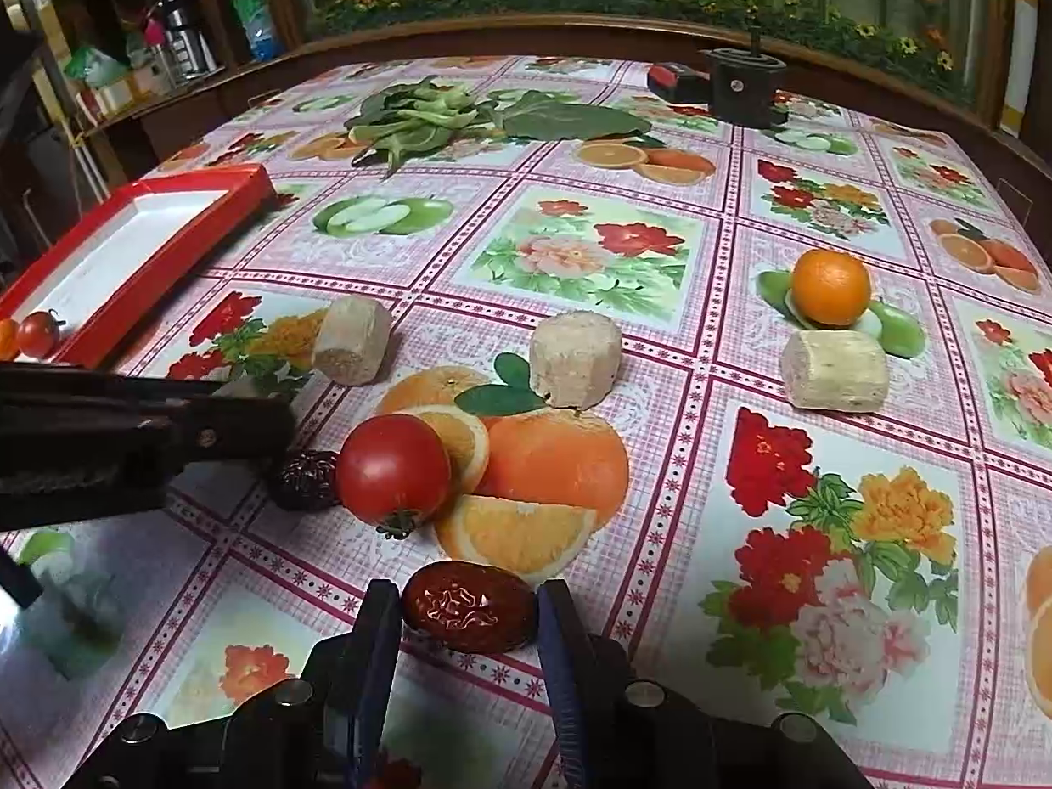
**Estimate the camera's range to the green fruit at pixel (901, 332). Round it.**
Depth: 6 inches.

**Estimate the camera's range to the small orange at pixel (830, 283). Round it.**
Depth: 6 inches.

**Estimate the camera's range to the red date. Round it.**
Depth: 5 inches.

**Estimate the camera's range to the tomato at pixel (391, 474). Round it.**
Depth: 5 inches.

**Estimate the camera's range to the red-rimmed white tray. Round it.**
Depth: 13 inches.

